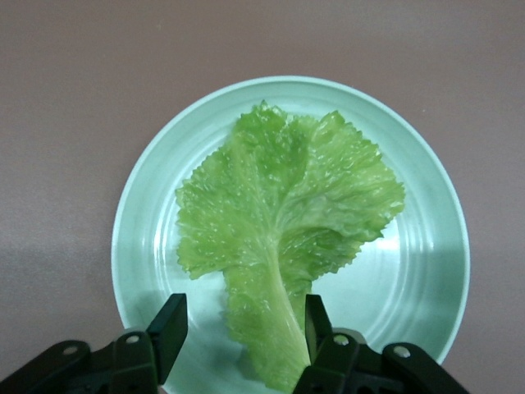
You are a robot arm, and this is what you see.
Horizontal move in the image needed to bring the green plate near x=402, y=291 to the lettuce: left.
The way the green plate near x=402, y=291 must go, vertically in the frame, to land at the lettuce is up.
